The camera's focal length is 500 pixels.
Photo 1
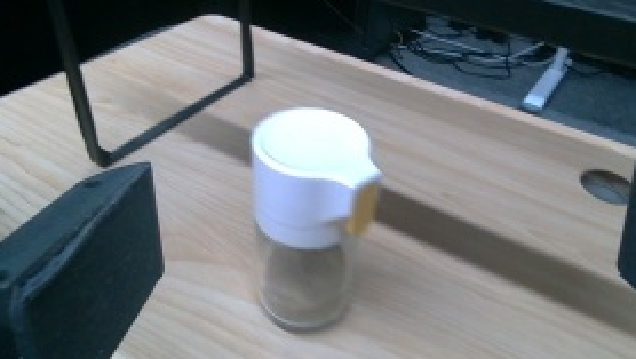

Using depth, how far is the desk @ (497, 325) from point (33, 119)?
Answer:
43.1 cm.
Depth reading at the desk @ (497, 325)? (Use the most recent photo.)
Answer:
30.6 cm.
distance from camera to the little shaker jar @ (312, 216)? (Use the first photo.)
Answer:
23.5 cm.
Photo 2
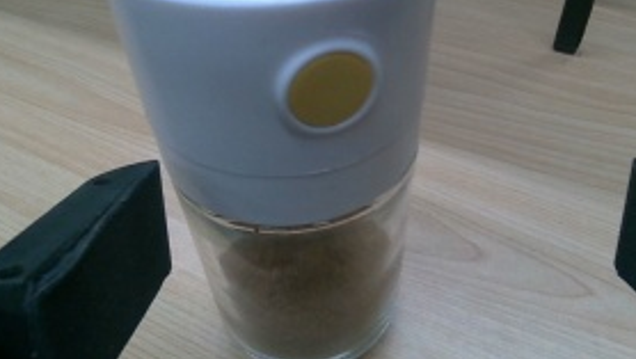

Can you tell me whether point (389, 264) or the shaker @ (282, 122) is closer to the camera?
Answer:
The shaker @ (282, 122).
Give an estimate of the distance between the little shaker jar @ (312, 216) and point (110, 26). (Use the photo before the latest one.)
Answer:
116.7 cm.
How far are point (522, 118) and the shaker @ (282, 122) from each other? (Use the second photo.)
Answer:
18.8 cm.
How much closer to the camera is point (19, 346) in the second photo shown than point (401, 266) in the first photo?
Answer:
28.2 cm.
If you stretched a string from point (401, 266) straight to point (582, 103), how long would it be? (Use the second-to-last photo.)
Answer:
166.0 cm.
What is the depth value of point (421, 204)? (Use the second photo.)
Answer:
20.0 cm.
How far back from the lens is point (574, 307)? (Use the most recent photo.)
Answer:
16.5 cm.
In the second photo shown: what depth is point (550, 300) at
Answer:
16.8 cm.
